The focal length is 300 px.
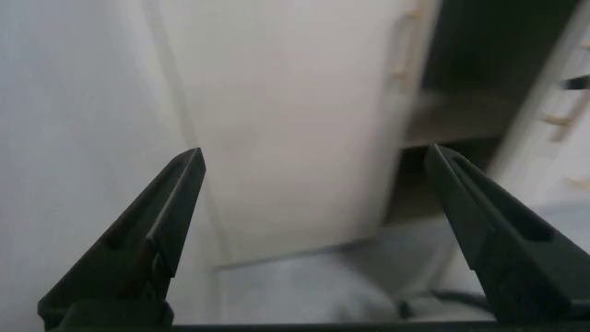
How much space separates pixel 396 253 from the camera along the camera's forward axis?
86.0cm

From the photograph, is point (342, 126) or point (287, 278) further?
point (287, 278)

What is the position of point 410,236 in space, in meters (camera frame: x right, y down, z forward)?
(0.348, 0.202, 0.900)

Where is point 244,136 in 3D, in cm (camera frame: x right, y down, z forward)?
(-7.5, -5.0, 45.5)

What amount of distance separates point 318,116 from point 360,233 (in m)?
0.40

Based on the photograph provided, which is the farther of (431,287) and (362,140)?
(431,287)

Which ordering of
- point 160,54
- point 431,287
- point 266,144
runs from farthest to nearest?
point 431,287
point 266,144
point 160,54

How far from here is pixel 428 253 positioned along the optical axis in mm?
861

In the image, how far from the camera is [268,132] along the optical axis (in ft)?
1.51

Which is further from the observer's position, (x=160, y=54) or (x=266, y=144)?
(x=266, y=144)

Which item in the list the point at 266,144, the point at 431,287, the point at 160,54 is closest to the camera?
the point at 160,54

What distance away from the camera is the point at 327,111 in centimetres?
45.9

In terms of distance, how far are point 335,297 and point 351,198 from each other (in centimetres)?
30.8

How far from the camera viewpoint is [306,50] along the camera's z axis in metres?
0.39

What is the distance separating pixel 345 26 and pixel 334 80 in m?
0.07

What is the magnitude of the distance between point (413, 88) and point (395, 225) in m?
0.45

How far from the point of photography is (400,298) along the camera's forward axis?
0.78m

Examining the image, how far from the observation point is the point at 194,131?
1.402ft

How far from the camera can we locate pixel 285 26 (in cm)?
36.0

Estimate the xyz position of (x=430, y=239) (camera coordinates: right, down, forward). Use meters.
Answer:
(0.406, 0.209, 0.892)

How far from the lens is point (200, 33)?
34.3 centimetres

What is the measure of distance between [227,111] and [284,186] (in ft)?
0.63

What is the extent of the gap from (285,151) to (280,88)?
115 millimetres
